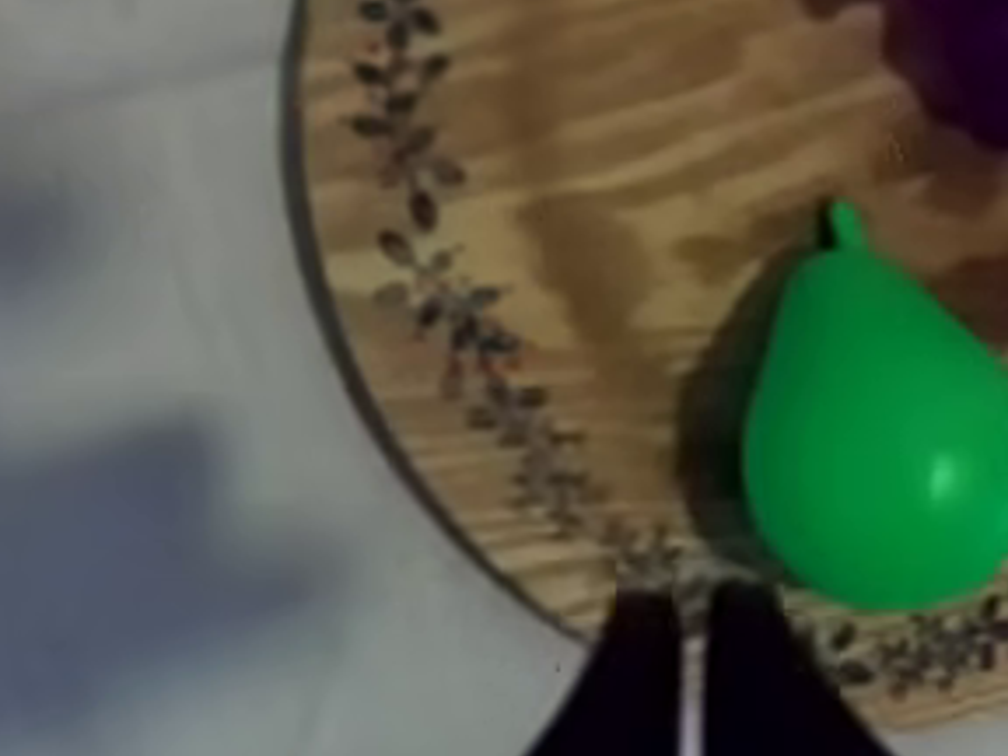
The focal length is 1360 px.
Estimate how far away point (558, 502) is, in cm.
32.7
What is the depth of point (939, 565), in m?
0.30
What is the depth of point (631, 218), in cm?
33.8
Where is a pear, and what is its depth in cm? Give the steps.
Pixel: (887, 418)
Opposite edges: (772, 339), (997, 569)
Span in the image = √((997 − 772)² + (569 − 339)²) = 322 px
Real span ≈ 7.6 cm
Distance from the camera = focal length × real span ÷ span in the image = 1360 × 7.6 ÷ 322 = 32.1 cm
